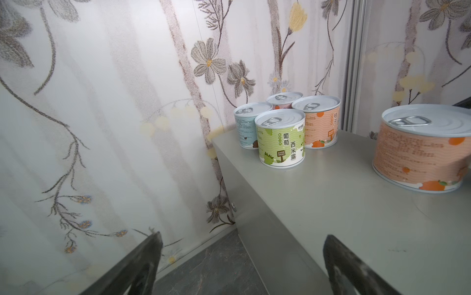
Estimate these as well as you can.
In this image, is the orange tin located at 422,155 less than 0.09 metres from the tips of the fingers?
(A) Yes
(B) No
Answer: B
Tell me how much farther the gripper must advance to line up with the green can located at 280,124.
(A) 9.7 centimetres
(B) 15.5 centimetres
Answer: B
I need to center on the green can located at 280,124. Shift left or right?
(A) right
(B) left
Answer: A
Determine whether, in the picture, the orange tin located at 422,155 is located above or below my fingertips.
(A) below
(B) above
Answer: B
